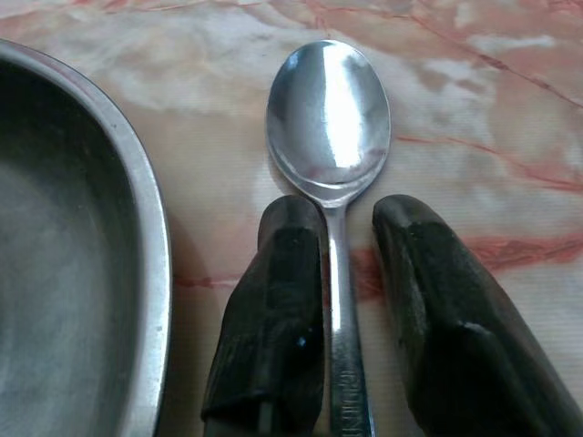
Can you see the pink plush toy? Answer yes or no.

no

